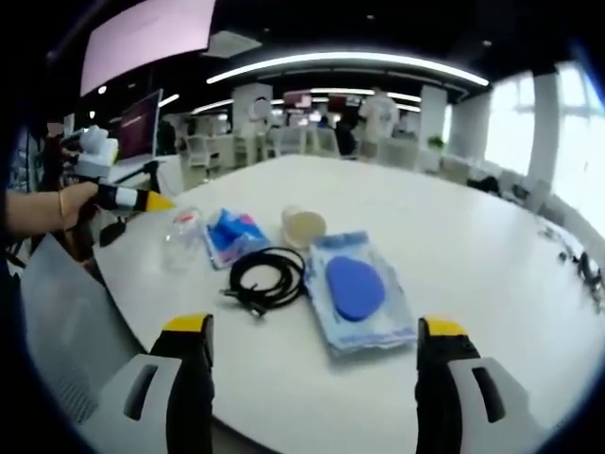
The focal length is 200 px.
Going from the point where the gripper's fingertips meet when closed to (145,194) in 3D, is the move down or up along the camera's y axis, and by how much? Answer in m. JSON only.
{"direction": "up", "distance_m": 0.105}

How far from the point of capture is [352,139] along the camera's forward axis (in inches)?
92.61

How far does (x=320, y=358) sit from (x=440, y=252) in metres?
0.317

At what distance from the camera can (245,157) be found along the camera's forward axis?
3.716 metres

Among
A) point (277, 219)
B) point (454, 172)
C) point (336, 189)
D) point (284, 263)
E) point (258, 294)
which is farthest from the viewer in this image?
point (454, 172)

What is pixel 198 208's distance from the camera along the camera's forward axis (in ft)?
1.598

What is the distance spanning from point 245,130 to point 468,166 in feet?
12.378

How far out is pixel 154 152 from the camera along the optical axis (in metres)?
0.471

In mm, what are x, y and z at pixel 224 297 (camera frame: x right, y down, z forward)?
(-118, 91, 242)

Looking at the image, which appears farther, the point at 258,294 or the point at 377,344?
the point at 258,294

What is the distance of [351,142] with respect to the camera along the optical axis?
2360mm

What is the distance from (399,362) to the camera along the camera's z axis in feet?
0.545

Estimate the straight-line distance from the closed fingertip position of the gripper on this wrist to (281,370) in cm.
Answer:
10.1

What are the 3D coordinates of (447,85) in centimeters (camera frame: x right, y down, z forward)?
(343.7, -366.4, 317.6)

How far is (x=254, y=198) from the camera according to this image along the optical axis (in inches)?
21.62

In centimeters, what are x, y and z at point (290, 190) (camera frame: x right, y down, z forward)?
(-6.6, -12.1, 60.7)

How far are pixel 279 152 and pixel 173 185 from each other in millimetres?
1728

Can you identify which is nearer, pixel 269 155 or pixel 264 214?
pixel 264 214

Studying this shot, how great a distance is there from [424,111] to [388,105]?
10.710 feet

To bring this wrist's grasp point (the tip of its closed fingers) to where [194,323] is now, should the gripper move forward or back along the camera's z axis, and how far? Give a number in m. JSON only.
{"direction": "back", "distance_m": 0.043}

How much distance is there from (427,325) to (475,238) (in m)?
0.478

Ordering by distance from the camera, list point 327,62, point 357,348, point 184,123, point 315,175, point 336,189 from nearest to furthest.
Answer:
point 357,348 < point 336,189 < point 315,175 < point 327,62 < point 184,123

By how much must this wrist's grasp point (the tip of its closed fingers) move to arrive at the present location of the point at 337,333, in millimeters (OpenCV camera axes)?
(15, 54, 63)

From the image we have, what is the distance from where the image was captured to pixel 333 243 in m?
0.332

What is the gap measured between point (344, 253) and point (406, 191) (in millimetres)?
483

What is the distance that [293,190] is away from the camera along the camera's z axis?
0.607m
